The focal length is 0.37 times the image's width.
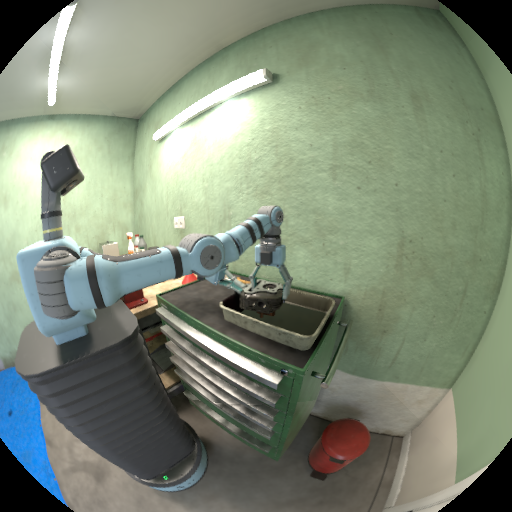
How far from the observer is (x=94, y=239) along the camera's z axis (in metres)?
1.53

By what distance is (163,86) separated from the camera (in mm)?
1114

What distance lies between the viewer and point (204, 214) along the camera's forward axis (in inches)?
44.51

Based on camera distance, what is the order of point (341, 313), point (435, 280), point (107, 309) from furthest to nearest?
point (341, 313)
point (435, 280)
point (107, 309)

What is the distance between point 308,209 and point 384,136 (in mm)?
449

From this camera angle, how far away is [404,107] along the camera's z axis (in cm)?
40.0

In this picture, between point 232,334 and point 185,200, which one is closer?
point 232,334

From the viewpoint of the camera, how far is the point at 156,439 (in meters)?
0.39

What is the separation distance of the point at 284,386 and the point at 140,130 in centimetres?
259.5

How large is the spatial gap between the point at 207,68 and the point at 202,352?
5.804ft

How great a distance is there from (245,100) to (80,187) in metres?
1.86

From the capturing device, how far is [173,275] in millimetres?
321

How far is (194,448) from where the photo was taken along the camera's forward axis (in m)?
0.55

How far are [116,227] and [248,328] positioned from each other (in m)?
2.06

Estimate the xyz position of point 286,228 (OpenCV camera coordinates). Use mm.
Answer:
(136, -123, 830)

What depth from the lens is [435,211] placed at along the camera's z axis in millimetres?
448

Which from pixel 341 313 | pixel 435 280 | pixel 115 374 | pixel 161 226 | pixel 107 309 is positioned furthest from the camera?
pixel 161 226

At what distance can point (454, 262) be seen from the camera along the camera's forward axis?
1.393 feet

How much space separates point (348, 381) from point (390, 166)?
102.7 centimetres

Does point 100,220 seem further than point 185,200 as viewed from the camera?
Yes

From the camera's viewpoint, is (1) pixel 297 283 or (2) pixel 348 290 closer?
(2) pixel 348 290

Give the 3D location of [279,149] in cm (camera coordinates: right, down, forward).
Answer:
(10.7, -48.4, 76.2)

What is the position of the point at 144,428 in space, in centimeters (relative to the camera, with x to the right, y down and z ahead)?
(-36.8, 56.9, 35.7)
